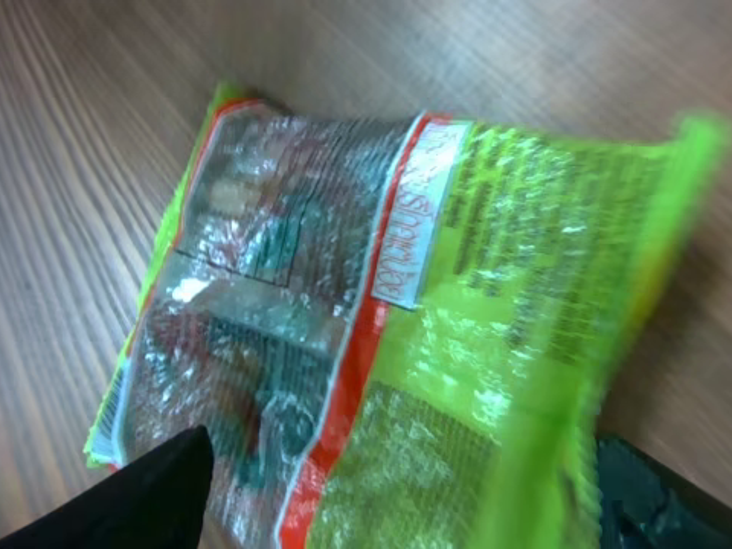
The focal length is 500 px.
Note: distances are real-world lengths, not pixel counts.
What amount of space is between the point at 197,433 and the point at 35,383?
162mm

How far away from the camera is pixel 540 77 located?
0.476 ft

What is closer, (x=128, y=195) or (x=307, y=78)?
(x=307, y=78)

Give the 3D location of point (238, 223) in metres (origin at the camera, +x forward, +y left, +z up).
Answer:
(0.147, 0.037, 0.015)

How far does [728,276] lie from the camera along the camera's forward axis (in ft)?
0.389

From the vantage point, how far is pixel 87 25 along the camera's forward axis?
0.759 ft

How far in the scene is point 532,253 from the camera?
0.106 m

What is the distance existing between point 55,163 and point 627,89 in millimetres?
231

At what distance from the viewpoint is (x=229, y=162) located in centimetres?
15.5

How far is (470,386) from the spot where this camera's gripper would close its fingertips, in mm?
23

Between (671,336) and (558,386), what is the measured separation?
0.044 meters

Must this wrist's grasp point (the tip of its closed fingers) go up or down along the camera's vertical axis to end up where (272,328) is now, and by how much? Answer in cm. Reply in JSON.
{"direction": "up", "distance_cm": 2.0}

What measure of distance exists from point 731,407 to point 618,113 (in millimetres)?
83

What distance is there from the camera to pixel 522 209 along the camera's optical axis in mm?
109

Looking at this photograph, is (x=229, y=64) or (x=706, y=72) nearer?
(x=706, y=72)

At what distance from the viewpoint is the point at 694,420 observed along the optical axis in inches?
4.63

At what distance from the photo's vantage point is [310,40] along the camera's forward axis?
181 millimetres

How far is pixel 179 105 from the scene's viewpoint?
7.95 inches

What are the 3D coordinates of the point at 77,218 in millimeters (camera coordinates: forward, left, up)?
(217, 122, 24)

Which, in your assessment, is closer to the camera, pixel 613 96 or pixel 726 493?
pixel 726 493

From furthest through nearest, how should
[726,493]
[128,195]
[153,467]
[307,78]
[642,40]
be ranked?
[128,195], [307,78], [642,40], [726,493], [153,467]

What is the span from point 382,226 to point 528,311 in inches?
1.60

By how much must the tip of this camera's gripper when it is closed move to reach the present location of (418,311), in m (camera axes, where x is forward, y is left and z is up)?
(0.022, -0.006, 0.026)

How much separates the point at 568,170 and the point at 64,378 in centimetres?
20.5

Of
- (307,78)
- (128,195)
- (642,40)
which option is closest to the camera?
(642,40)

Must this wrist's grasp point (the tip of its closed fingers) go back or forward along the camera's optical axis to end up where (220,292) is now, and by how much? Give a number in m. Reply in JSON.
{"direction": "forward", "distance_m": 0.052}

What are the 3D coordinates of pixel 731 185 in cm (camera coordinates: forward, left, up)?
(12.1, -9.5, 2.3)
